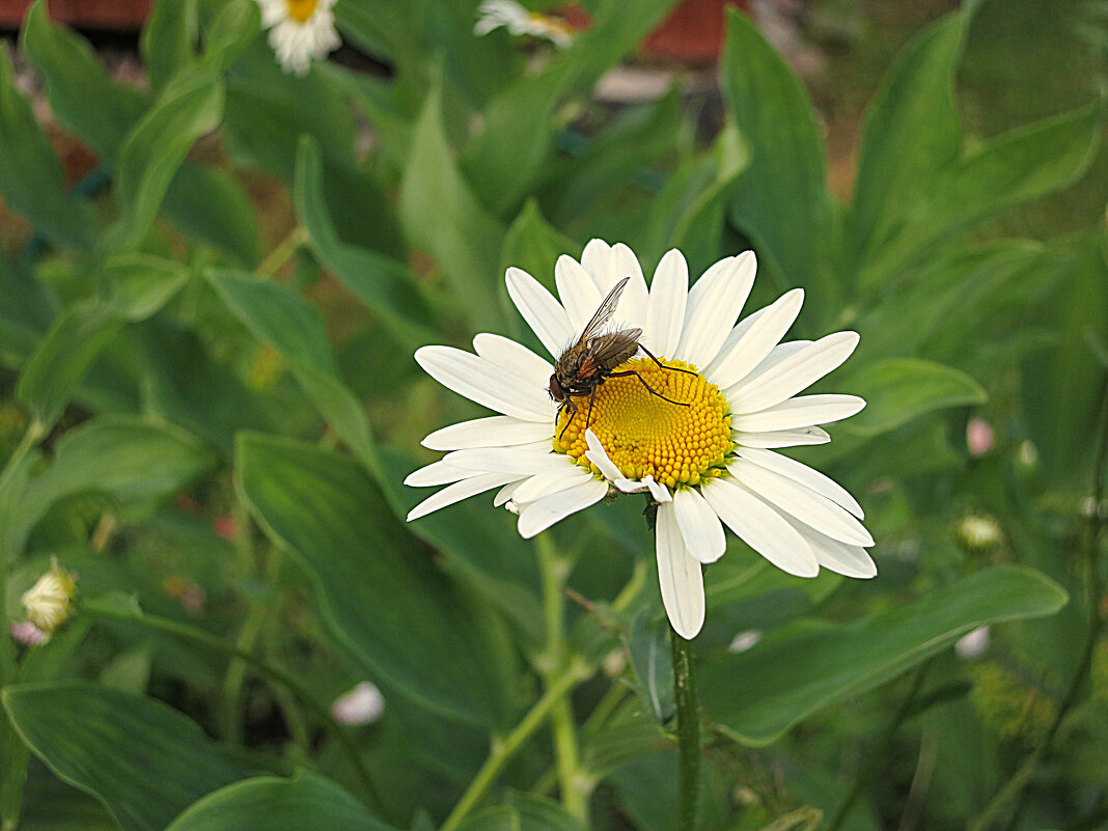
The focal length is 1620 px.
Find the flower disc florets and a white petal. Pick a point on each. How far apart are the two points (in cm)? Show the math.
Flower disc florets: at (652, 424), depth ≈ 18.0 cm
White petal: at (801, 503), depth ≈ 16.9 cm
Difference in the image plane ≈ 1.7 cm
Depth difference = 18.0 − 16.9 = 1.1 cm
Straight-line distance = √(difference in the image plane² + depth difference²) = √(1.7² + 1.1²) = 2.0 cm
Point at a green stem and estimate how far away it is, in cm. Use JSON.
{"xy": [257, 665], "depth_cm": 22.0}
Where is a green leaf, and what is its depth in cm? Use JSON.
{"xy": [859, 652], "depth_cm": 23.2}
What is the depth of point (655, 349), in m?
0.189
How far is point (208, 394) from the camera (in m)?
0.299
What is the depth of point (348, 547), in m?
0.257
